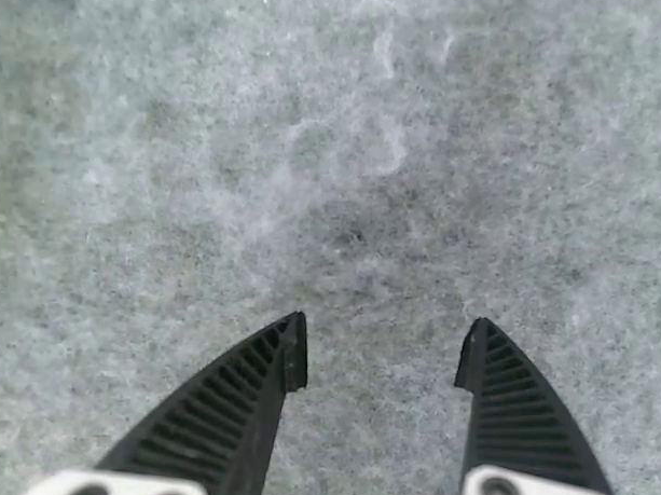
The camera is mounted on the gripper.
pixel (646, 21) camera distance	14.4 centimeters
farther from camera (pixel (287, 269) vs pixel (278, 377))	pixel (287, 269)
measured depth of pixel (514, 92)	14.4 centimeters
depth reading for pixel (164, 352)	14.5 centimeters
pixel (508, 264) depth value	14.8 centimeters
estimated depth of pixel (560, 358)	15.1 centimeters
